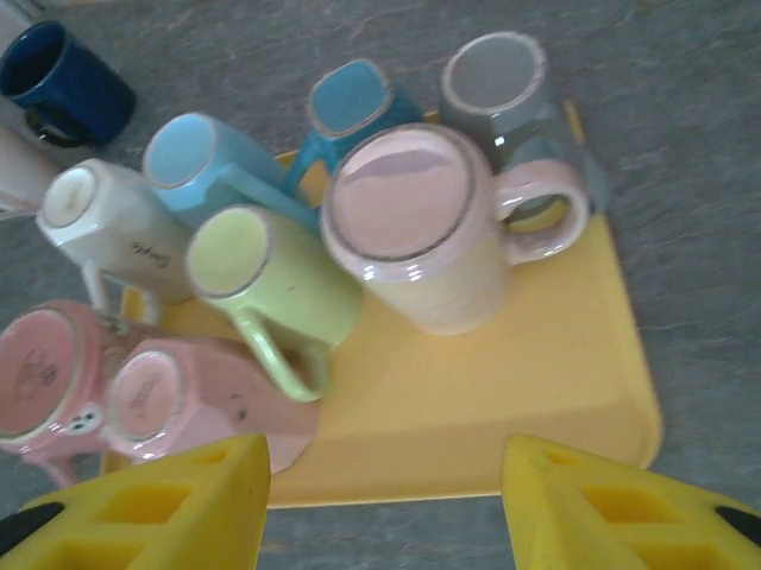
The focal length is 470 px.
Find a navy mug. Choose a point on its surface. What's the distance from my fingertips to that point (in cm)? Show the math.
Where the fingertips would meet: at (387, 455), depth ≈ 9.3 cm
Navy mug: at (73, 97), depth ≈ 43.7 cm
Ahead = object depth - fingertip depth = 43.7 - 9.3 = 34.4 cm
Right of the fingertips ≈ -29.7 cm
Down from the fingertips ≈ -20.9 cm
Straight-line distance = √(ahead² + right² + down²) = √(34.4² + (-29.7)² + (-20.9)²) = 50.0 cm
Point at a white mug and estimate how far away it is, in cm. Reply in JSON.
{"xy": [101, 214], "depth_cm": 29.4}
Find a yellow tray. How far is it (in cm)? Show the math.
Location: (421, 409)
Edge pixels: (320, 425), (638, 336)
Size in pixels = √((638 - 320)² + (425 - 336)²) = 330 px
True size ≈ 20.6 cm
Distance = focal length × true size / size in pixels = 470 × 20.6 / 330 = 29.3 cm
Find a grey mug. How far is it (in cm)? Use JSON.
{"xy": [495, 89], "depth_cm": 23.7}
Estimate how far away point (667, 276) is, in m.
0.279
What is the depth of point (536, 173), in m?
0.221
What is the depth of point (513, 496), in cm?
8.6
